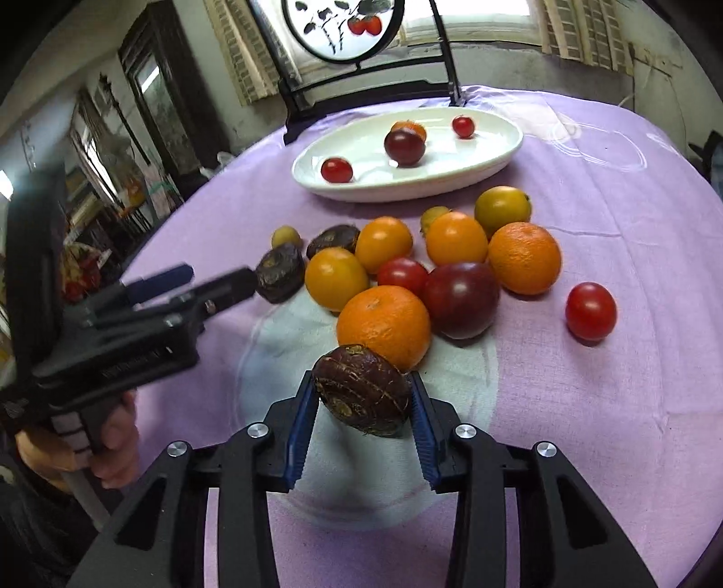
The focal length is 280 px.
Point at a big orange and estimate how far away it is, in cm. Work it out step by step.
Position in the image: (383, 326)
Edges: (345, 304), (430, 342)
Size in the image = √((430 − 345)² + (342 − 304)²) = 93 px
Actual size ≈ 4.3 cm
Distance = focal length × actual size ÷ size in the image = 280 × 4.3 ÷ 93 = 12.9 cm
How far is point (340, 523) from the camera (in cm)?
9.7
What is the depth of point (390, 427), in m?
0.103
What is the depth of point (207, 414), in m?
0.154
